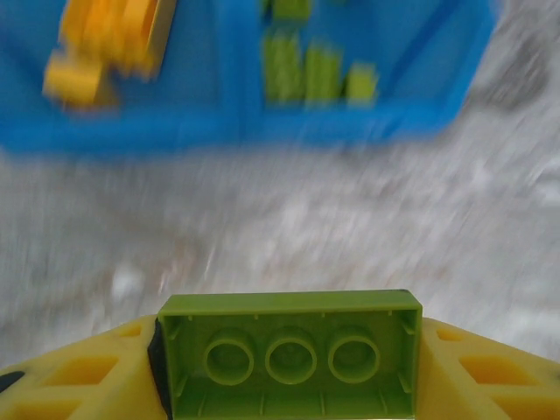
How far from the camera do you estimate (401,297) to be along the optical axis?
0.085 metres

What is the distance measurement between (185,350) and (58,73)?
0.707 feet

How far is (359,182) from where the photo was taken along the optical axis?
0.930 ft

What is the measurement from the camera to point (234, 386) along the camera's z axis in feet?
0.283

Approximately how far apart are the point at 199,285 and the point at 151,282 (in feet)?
0.109

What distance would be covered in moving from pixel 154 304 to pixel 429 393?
0.672 ft

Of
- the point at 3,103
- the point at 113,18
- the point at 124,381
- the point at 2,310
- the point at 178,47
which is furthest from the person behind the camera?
the point at 178,47

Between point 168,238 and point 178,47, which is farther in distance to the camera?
point 178,47

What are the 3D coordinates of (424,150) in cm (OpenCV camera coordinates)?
(12.3, -5.2, 29.9)

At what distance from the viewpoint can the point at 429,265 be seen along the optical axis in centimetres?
27.4

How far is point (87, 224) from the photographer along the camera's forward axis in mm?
247

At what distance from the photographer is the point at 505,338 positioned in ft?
0.880

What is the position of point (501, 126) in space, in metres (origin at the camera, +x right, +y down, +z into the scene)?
(0.203, -0.078, 0.317)

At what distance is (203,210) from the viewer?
26.1 cm

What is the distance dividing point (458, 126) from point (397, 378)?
0.286 m

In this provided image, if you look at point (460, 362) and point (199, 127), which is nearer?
point (460, 362)

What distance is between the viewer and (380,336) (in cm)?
8.6
